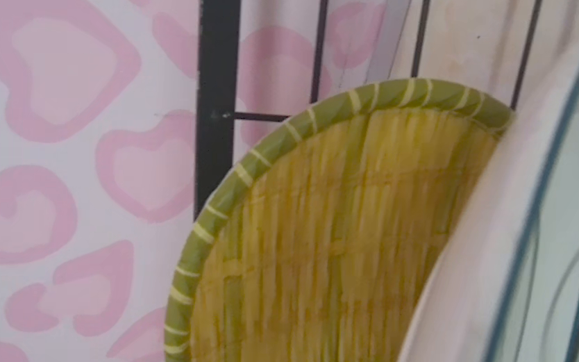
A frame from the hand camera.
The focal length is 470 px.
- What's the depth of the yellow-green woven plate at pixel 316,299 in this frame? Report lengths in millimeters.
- 179 mm
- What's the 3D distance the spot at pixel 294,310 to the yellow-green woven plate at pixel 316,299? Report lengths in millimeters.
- 9 mm
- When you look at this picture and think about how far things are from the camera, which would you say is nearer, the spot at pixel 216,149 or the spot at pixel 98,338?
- the spot at pixel 216,149
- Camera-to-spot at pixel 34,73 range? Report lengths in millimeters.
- 235 mm
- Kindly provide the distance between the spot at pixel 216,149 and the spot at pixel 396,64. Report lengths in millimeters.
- 165 mm
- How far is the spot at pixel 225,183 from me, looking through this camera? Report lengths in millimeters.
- 151 mm
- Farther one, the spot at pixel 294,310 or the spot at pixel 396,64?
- the spot at pixel 396,64
